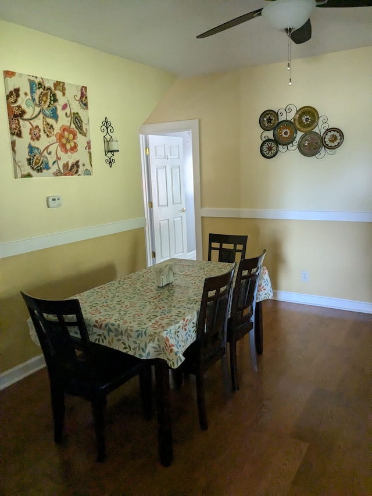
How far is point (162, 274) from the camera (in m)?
2.48
